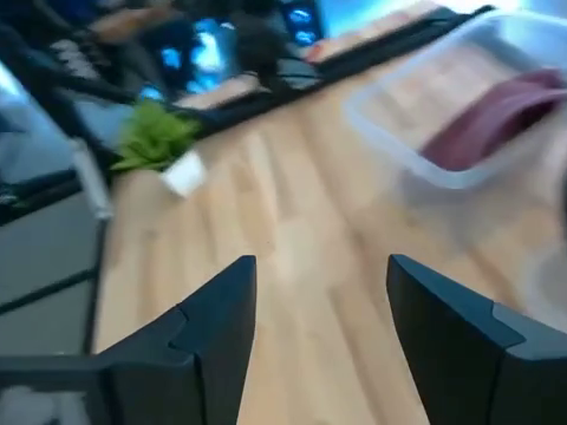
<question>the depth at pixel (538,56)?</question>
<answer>60 centimeters</answer>
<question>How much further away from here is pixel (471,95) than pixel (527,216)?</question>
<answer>16 centimeters</answer>
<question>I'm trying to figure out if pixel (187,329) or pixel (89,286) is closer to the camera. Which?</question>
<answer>pixel (187,329)</answer>
